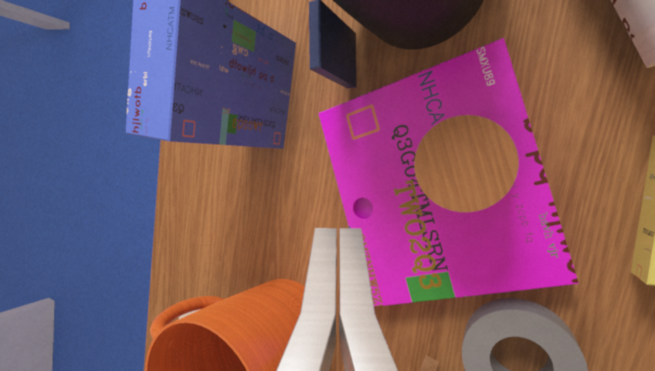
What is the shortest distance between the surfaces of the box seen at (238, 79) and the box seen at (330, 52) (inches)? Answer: 1.7 inches.
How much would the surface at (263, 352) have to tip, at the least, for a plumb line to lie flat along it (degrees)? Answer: 2 deg.
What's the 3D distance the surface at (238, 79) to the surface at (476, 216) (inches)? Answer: 6.7 inches.
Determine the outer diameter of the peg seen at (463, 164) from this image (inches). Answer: 1.8 inches.
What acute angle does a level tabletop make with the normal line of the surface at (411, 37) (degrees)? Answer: 4 deg.
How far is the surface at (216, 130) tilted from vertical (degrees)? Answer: 0 deg.
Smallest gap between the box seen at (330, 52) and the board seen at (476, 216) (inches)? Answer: 0.4 inches.
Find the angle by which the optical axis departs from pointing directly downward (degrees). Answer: 26 deg.
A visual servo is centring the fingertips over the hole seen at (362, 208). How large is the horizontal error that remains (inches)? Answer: 1.4 inches.
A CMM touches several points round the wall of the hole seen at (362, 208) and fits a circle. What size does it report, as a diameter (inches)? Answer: 0.6 inches.
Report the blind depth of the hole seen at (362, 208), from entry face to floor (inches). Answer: 0.3 inches.
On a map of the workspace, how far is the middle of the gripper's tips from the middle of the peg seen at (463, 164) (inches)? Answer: 1.6 inches.
